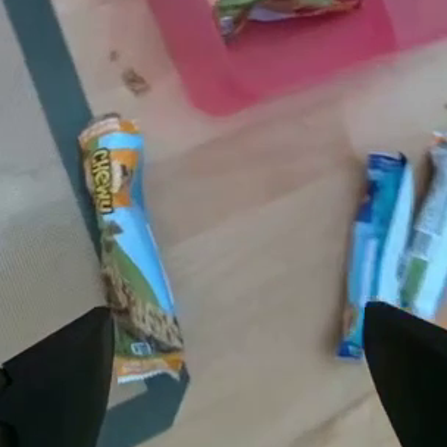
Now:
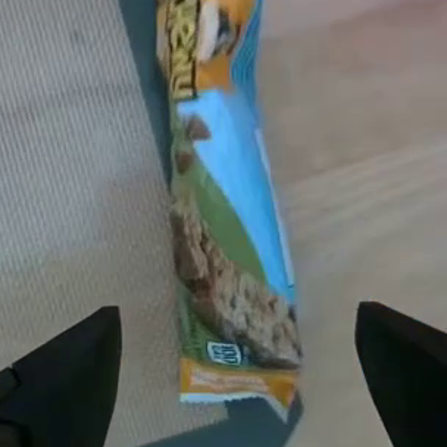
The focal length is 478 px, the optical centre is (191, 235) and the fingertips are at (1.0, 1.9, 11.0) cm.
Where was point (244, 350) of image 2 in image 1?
[152, 345]
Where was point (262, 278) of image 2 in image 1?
[157, 304]
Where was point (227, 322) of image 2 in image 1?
[141, 330]
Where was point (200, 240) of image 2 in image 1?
[122, 287]
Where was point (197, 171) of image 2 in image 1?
[117, 250]
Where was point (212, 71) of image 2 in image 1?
[120, 197]
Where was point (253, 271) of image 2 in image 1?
[152, 301]
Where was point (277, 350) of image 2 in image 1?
[170, 341]
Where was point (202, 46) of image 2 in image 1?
[114, 185]
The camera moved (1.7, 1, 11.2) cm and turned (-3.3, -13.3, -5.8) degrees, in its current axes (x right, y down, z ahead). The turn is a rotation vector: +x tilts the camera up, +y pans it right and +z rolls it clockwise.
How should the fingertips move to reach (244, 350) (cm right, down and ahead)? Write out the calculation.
Match in image 1: (152, 345)
Lens distortion: small
With the camera's turn undone = (152, 345) rotated by (3.3, 13.3, 5.8) degrees = (254, 318)
Parallax in y = 318 - 350 = -32 px
Pixels from centre = 318 - 235 = 83 px
Depth = (focal length * move down - pixels from centre * move ahead) / parallax = (478 * 1 - 83 * 11.2) / (-32) = (478 - 929.6) / (-32) = -451.6 / (-32) = 14.1 cm
Right of the camera = (x - centre x) * depth / focal length = (244 - 191) * 14.1 / 478 = 1.6 cm
Down from the camera = (y - centre y) * depth / focal length = (350 - 235) * 14.1 / 478 = 3.4 cm
Offset = (right, down, depth) - fingertips = (1.6, 3.4, 14.1) - (1.0, 1.9, 11.0) = (0.6, 1.5, 3.1) cm
Between the fingers? no
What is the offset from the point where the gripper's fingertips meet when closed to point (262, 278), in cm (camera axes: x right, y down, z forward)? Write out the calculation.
Match in image 1: (157, 304)
Lens distortion: small
With the camera's turn undone = (157, 304) rotated by (3.3, 13.3, 5.8) degrees = (263, 278)
Parallax in x = 263 - 262 = 1 px, too small to triangulate
Depth: about 12.9 cm
Right of the camera = (x - centre x) * depth / focal length = (262 - 191) * 12.9 / 478 = 1.9 cm
Down from the camera = (y - centre y) * depth / focal length = (278 - 235) * 12.9 / 478 = 1.2 cm
Offset = (right, down, depth) - fingertips = (1.9, 1.2, 12.9) - (1.0, 1.9, 11.0) = (0.9, -0.7, 1.9) cm
Between the fingers? no
